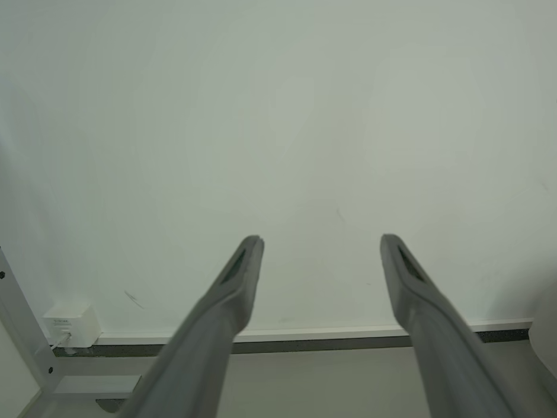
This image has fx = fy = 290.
**Is the gap between the camera and point (271, 399) smaller than 150 cm? True or false?**
true

**How far are point (271, 399) and point (15, 335) from each other (cm)? No need to be exact.**
49 cm

**Report the depth value at point (236, 166). Report lengths in cm. No need to be exact.**
56 cm

**What is the true 3D distance from point (70, 377) to point (236, 166) (cm)? No need to be exact.**
55 cm

**Which has the lower depth value, point (15, 335) or point (70, 377)?**
point (15, 335)

